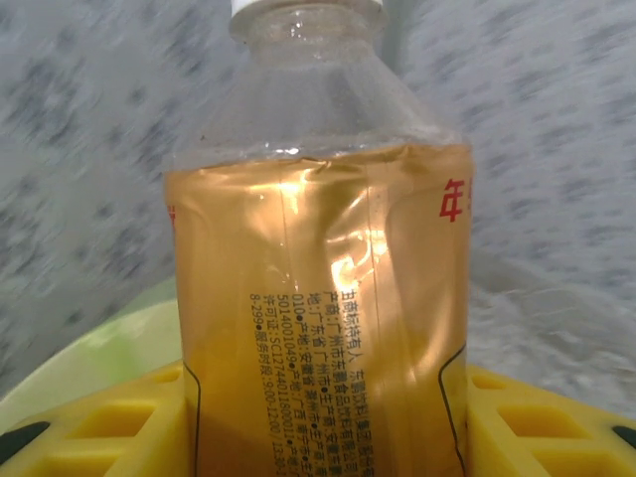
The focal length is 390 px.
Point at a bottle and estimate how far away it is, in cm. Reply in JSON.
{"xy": [319, 198], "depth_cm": 6.0}
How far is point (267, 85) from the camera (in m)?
0.078
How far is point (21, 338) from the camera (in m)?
0.264
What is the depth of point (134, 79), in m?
0.263
